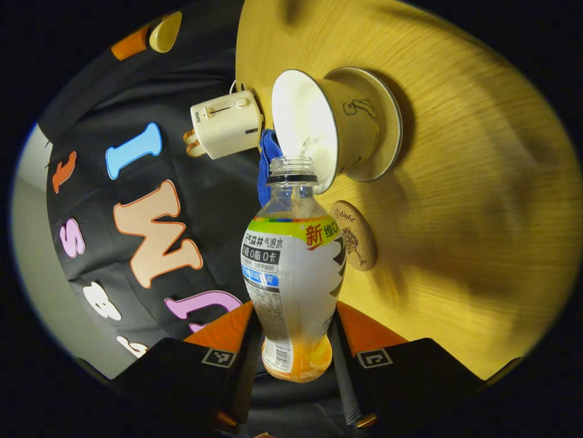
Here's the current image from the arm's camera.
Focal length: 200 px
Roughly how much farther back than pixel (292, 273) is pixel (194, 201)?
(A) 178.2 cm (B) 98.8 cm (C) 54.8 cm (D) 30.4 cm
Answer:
C
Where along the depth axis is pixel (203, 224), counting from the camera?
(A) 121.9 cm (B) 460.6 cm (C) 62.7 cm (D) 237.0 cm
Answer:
C
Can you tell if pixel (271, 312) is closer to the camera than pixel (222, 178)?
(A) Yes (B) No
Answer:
A
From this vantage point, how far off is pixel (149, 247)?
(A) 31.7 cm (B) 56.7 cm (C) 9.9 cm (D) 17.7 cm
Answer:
B
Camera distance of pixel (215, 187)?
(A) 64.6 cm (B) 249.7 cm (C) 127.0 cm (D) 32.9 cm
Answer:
A
